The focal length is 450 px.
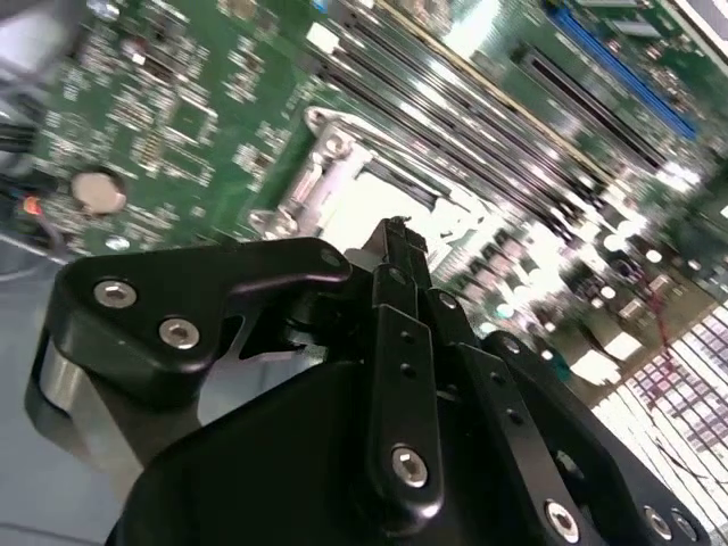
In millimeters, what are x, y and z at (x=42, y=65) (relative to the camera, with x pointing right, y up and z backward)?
(-134, 86, -187)

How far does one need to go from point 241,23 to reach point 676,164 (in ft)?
0.690

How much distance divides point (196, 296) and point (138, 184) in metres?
0.147

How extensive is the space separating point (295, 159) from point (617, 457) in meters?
0.164

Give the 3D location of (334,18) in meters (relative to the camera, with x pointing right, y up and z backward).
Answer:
(-0.010, 0.093, -0.165)

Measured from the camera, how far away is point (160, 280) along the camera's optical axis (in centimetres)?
8.1

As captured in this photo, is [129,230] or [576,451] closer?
[576,451]

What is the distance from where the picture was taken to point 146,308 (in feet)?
0.242

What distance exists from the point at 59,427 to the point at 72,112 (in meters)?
0.156

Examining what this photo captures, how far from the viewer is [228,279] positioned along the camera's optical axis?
0.090 metres

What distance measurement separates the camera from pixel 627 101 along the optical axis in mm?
200

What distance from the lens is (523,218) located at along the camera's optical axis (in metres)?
0.227

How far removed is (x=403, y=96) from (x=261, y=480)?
166 millimetres

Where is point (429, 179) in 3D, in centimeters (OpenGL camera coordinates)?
(3.1, 4.2, -20.9)

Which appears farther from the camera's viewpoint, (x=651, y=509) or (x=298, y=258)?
(x=298, y=258)

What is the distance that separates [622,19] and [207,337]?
154 mm

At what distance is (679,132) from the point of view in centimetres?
20.8

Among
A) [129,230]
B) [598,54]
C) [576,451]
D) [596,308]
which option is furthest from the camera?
[596,308]

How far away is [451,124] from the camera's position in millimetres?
197

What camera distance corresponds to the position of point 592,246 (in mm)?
240

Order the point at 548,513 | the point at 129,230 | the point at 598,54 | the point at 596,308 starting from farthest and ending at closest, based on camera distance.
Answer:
the point at 596,308, the point at 129,230, the point at 598,54, the point at 548,513

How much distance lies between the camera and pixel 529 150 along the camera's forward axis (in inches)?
8.13
